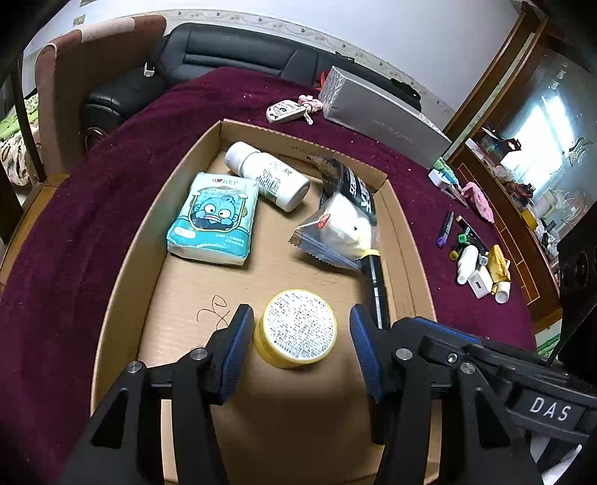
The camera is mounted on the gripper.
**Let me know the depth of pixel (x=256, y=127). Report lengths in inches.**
8.0 in

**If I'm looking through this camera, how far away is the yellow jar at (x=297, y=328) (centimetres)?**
10.8 cm

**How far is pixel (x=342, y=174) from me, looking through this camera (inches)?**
6.8 in

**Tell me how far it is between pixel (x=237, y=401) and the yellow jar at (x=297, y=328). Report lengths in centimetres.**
5.7 cm

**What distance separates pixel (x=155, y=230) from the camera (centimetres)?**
11.9 cm

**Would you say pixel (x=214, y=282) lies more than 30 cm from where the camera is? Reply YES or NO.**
NO

